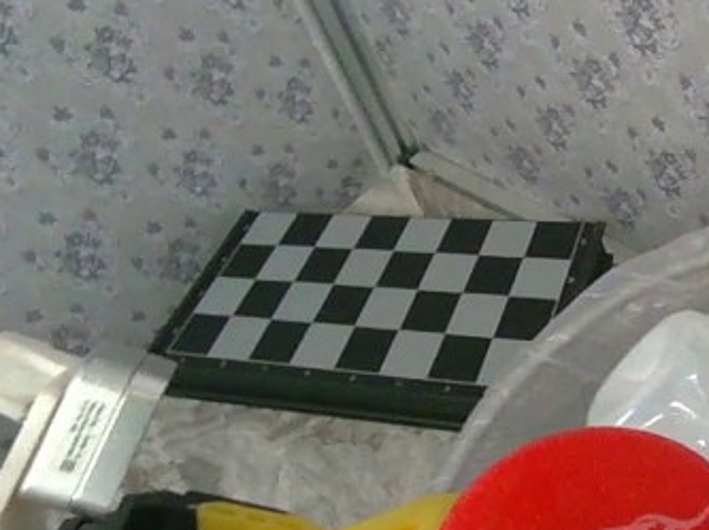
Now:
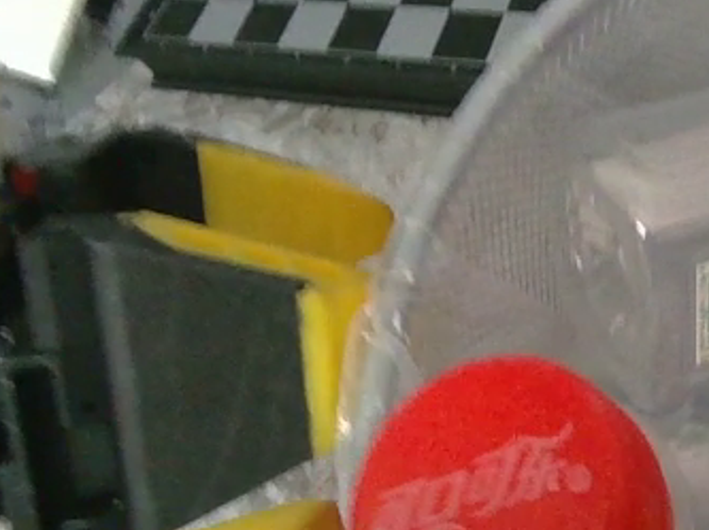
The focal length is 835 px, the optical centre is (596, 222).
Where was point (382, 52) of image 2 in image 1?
[383, 372]
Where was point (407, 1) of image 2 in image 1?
[407, 326]
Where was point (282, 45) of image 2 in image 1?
[293, 364]
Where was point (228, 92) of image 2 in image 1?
[238, 402]
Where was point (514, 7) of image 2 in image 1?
[500, 334]
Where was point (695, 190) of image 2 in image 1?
out of view
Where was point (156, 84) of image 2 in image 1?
[170, 392]
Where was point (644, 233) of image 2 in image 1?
out of view
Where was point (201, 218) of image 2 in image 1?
out of view
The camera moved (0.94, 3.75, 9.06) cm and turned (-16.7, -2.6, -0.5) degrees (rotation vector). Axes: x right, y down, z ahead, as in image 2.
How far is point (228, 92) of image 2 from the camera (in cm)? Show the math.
Match in image 1: (238, 402)
Lens distortion: small
Corrected for the turn = (238, 402) rotated by (16.7, 2.6, 0.5) degrees = (288, 152)
Shift in x = 288 - 228 = 60 px
Pixels from centre = 288 - 596 = -308 px
Depth = (focal length * move right - pixels from centre * move ahead) / shift = (835 * 0.94 - (-308) * 9.06) / 60 = (784.9 - (-2790.48)) / 60 = 3575.38 / 60 = 59.6 cm
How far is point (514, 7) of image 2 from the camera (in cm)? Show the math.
Match in image 1: (500, 334)
Lens distortion: small
Corrected for the turn = (500, 334) rotated by (16.7, 2.6, 0.5) degrees = (538, 88)
Shift in y = 88 - 7 = 81 px
Pixels from centre = 88 - 222 = -134 px
Depth = (focal length * move down - pixels from centre * move ahead) / shift = (835 * 3.75 - (-134) * 9.06) / 81 = (3131.25 - (-1214.04)) / 81 = 4345.29 / 81 = 53.6 cm
